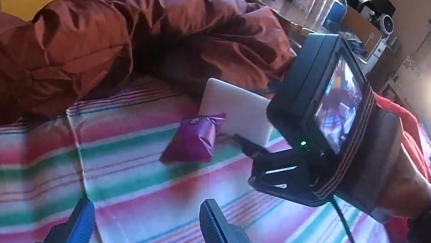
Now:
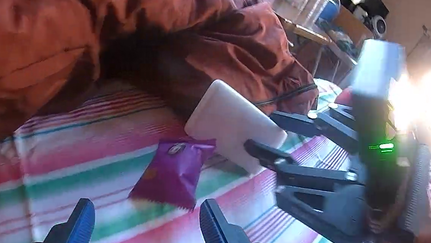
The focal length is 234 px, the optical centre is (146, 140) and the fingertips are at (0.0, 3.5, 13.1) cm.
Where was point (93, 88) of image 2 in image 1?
[127, 80]
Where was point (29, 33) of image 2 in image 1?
[85, 32]
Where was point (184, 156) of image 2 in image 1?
[202, 124]
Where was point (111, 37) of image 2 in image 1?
[141, 38]
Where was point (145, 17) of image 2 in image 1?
[167, 23]
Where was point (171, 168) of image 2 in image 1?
[193, 134]
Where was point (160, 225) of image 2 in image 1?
[186, 180]
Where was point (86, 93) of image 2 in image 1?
[121, 83]
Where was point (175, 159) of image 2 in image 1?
[196, 127]
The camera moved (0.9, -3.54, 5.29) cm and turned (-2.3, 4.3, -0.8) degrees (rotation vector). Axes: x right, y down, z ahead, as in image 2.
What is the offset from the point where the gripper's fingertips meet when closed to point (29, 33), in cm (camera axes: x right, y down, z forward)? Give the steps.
In image 1: (85, 32)
Lens distortion: too large to triangulate
Depth by eye ~ 12.8 cm
Right of the camera ~ -7.7 cm
Down from the camera ~ -7.0 cm
Offset = (right, down, depth) - fingertips = (-7.7, -7.0, 12.8) - (0.0, 3.5, 13.1) = (-7.7, -10.5, -0.3) cm
Would closing now pinch that exact spot? no
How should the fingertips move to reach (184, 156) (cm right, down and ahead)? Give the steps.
In image 1: (202, 124)
Lens distortion: small
With the camera's turn undone = (202, 124) rotated by (2.3, -4.3, 0.8) degrees = (184, 115)
Disparity in y = 115 - 156 = -41 px
Pixels from centre = 115 - 140 = -25 px
Depth = (focal length * move down - pixels from centre * move ahead) / disparity = (234 * (-3.54) - (-25) * 5.29) / (-41) = (-828.36 - (-132.25)) / (-41) = -696.11 / (-41) = 17.0 cm
Right of the camera = (x - centre x) * depth / focal length = (184 - 146) * 17.0 / 234 = 2.8 cm
Down from the camera = (y - centre y) * depth / focal length = (156 - 140) * 17.0 / 234 = 1.2 cm
Offset = (right, down, depth) - fingertips = (2.8, 1.2, 17.0) - (0.0, 3.5, 13.1) = (2.8, -2.3, 3.9) cm
Would closing now pinch that exact spot? no
